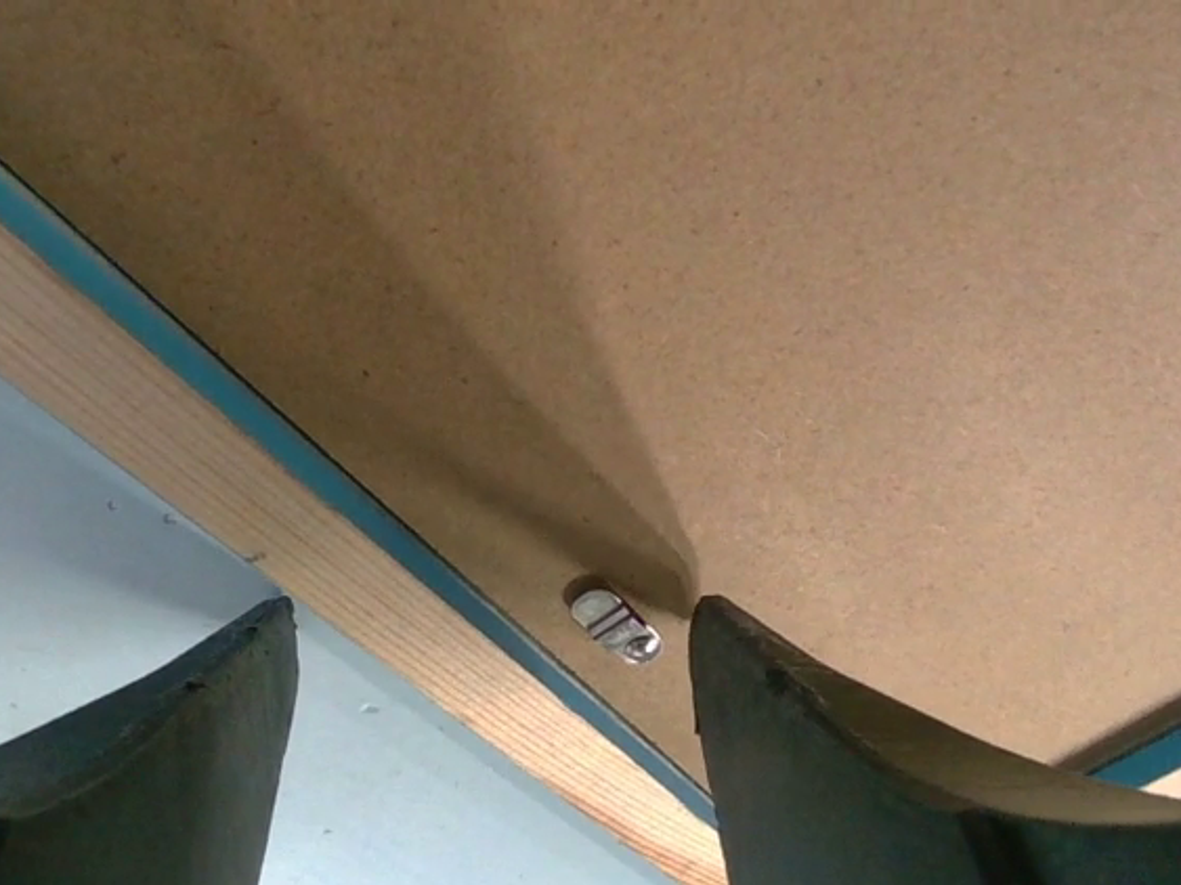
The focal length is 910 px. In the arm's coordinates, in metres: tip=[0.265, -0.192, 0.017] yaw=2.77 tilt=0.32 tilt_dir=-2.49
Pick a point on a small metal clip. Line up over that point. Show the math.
Small metal clip: at (607, 617)
Going straight down, the gripper lands at: (489, 619)
Error right in the image ≈ 0.020 m
Error up in the image ≈ -0.002 m
Image right, in the arm's axes = (cos(yaw), sin(yaw)) = (cos(2.77), sin(2.77)) = (-0.932, 0.363)
Image up, in the arm's axes = (-sin(yaw), cos(yaw)) = (-0.363, -0.932)
Move = error right · image right + error up · image up = 0.020 · (-0.932, 0.363) + (-0.002) · (-0.363, -0.932) = (-0.018, 0.009) m
Target = tip + move = (0.265, -0.192) + (-0.018, 0.009) = (0.247, -0.183) m
Distance to move = √((-0.018)² + 0.009²) = 0.02012 m
Lined up already (within 0.02 m)? 0.02012 ≥ 0.02, so no
